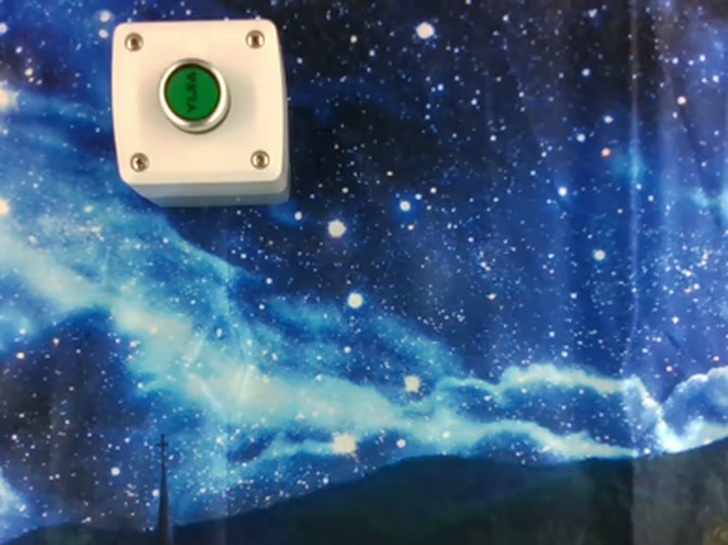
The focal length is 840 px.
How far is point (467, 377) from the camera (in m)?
0.44
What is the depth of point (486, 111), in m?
0.44
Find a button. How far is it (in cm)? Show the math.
Pixel: (193, 83)
Endpoints: (195, 60), (195, 131)
Apparent span = 131 − 60 = 71 px
Real span ≈ 2.9 cm
Distance from the camera = focal length × real span / apparent span = 840 × 2.9 / 71 = 34.3 cm
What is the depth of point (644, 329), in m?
0.44
